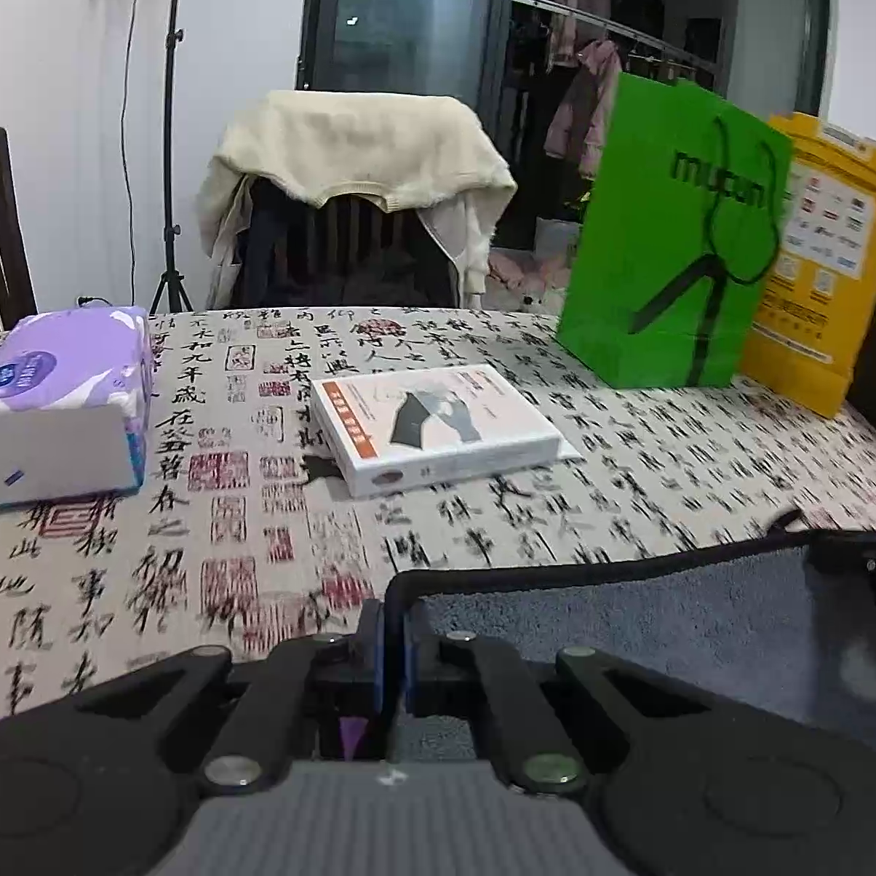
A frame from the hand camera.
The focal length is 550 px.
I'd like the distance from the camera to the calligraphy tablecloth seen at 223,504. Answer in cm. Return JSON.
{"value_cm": 27}

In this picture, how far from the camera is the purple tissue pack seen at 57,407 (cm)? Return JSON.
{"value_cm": 22}

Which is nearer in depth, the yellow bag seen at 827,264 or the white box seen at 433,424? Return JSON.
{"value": "white box"}

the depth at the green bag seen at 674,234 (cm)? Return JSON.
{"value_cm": 36}

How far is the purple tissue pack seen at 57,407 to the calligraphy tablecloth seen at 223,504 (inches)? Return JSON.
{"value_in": 4}

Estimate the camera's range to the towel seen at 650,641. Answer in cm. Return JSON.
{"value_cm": 22}

